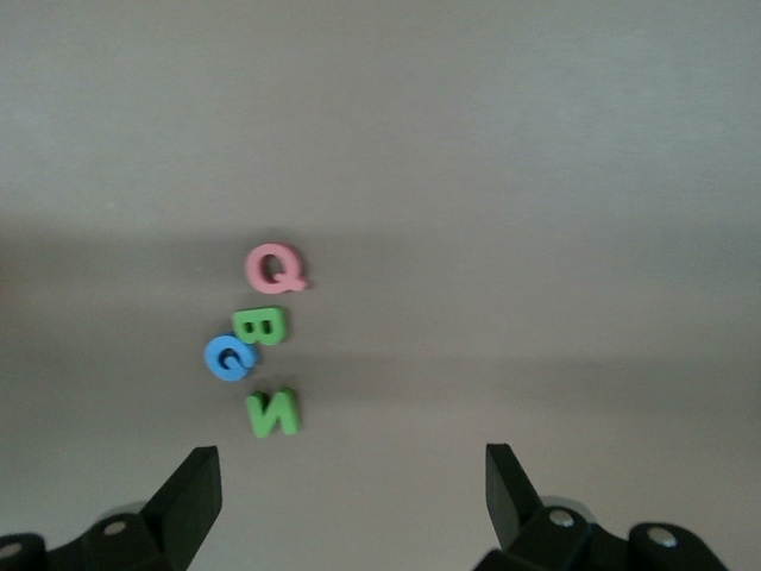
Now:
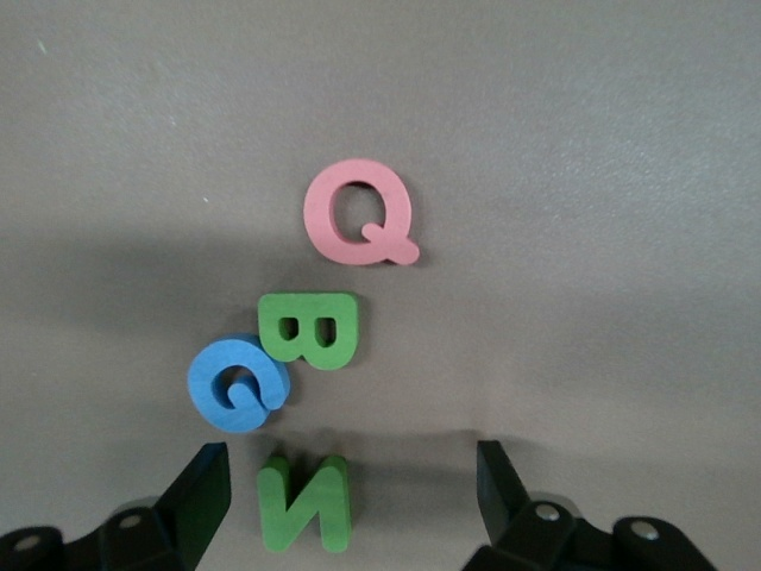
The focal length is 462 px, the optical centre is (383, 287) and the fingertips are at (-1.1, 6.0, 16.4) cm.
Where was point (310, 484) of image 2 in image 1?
[273, 402]
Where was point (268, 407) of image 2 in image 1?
[246, 367]
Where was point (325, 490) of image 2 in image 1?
[280, 404]
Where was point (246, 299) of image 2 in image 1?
[226, 315]
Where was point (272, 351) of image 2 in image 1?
[243, 339]
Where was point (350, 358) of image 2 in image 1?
[281, 338]
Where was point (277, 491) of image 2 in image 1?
[257, 407]
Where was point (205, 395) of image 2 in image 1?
[214, 364]
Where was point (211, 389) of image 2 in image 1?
[216, 361]
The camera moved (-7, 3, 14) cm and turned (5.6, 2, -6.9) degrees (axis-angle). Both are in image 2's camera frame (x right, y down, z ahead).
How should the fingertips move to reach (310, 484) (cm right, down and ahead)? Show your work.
In image 1: (273, 402)
Lens distortion: small
Corrected for the turn = (273, 402) rotated by (-5.6, -2, 6.9) degrees = (236, 437)
Disparity in x = 236 - 310 = -74 px
Pixels from centre = 236 - 383 = -147 px
Depth = (focal length * move right - pixels from centre * move ahead) / disparity = (462 * (-7) - (-147) * 14) / (-74) = (-3234 - (-2058)) / (-74) = -1176 / (-74) = 15.9 cm
Right of the camera = (x - centre x) * depth / focal length = (310 - 383) * 15.9 / 462 = -2.5 cm
Down from the camera = (y - centre y) * depth / focal length = (484 - 287) * 15.9 / 462 = 6.8 cm
Offset = (right, down, depth) - fingertips = (-2.5, 6.8, 15.9) - (-1.1, 6.0, 16.4) = (-1.4, 0.8, -0.5) cm
Would the fingertips close on that exact spot? yes
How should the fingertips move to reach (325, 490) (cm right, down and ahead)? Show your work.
In image 1: (280, 404)
Lens distortion: small
Corrected for the turn = (280, 404) rotated by (-5.6, -2, 6.9) degrees = (243, 440)
Disparity in x = 243 - 325 = -82 px
Pixels from centre = 243 - 383 = -140 px
Depth = (focal length * move right - pixels from centre * move ahead) / disparity = (462 * (-7) - (-140) * 14) / (-82) = (-3234 - (-1960)) / (-82) = -1274 / (-82) = 15.5 cm
Right of the camera = (x - centre x) * depth / focal length = (325 - 383) * 15.5 / 462 = -1.9 cm
Down from the camera = (y - centre y) * depth / focal length = (490 - 287) * 15.5 / 462 = 6.8 cm
Offset = (right, down, depth) - fingertips = (-1.9, 6.8, 15.5) - (-1.1, 6.0, 16.4) = (-0.8, 0.8, -0.9) cm
Would the fingertips close on that exact spot? yes
